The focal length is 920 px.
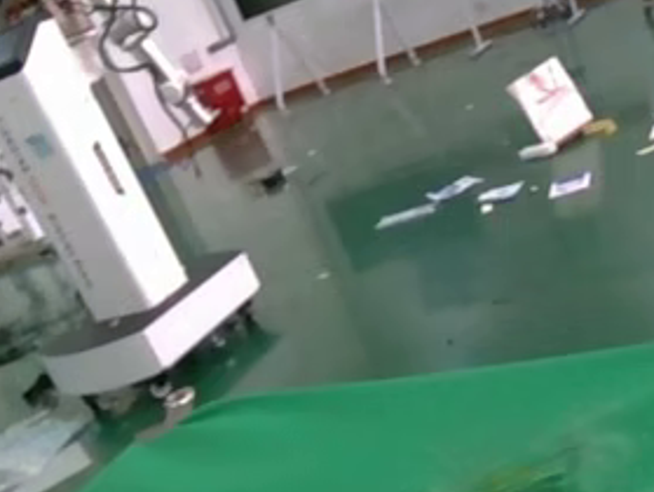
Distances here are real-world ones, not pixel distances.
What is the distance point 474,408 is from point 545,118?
133.56 inches

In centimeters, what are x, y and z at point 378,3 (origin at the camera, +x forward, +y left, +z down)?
(814.4, -46.5, -206.3)

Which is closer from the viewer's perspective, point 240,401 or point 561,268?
point 240,401

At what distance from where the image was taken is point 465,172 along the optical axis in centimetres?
417.0

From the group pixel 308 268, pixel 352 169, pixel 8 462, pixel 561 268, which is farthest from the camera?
pixel 352 169

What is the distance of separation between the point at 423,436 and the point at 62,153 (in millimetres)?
2500

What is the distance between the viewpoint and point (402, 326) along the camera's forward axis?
9.158 feet

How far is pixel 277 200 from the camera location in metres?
5.193

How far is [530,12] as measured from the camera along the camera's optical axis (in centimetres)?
767.4

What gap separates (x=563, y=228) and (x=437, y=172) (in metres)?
1.393

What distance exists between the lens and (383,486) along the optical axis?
1.907ft

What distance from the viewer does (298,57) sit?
8.590 meters

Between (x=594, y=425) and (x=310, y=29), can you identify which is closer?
(x=594, y=425)

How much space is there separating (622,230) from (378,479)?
2385 millimetres

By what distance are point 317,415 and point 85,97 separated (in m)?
2.529

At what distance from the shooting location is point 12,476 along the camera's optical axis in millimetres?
2839

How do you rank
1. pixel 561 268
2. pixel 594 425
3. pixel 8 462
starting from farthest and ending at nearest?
1. pixel 8 462
2. pixel 561 268
3. pixel 594 425

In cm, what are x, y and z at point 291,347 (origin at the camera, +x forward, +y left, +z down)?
(300.2, 10.7, 33.0)

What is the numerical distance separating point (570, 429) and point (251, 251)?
3.848 meters

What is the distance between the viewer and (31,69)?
289.5cm

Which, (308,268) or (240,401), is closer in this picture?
(240,401)

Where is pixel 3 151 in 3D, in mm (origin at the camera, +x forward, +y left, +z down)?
(3032, 958, -276)

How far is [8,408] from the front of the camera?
3.530 meters
